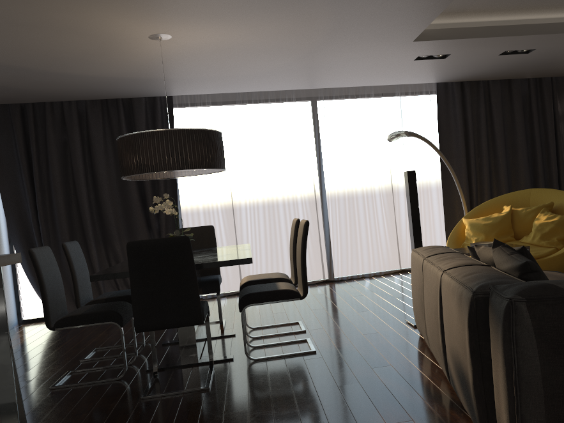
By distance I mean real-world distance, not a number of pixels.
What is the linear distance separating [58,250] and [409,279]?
165 inches

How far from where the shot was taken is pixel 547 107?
7.58m

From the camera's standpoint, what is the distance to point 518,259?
8.28 feet

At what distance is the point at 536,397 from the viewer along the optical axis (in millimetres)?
1884

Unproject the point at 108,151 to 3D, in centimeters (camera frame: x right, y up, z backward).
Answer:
(-205, 71, -695)

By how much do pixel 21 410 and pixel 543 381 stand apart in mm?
2377

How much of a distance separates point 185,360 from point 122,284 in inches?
119

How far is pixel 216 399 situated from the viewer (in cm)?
332

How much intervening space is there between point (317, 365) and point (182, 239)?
4.04 ft

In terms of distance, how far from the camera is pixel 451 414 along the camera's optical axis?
265 centimetres

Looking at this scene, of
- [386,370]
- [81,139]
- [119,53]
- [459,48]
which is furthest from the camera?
[81,139]

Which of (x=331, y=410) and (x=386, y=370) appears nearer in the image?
(x=331, y=410)

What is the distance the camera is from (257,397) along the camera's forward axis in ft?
10.7

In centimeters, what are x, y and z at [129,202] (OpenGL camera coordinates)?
(-181, 11, -693)

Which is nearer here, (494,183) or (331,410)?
(331,410)

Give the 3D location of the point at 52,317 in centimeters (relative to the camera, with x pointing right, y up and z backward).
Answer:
(-157, -73, -401)

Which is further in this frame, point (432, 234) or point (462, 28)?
point (432, 234)

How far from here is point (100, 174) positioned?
6.85 meters

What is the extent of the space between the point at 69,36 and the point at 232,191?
3.26 metres

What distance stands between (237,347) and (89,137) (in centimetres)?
360

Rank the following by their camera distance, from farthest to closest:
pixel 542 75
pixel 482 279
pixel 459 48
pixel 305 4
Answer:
pixel 542 75 > pixel 459 48 > pixel 305 4 > pixel 482 279

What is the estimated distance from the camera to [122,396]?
142 inches

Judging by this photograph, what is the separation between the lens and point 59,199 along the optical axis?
6.73 m
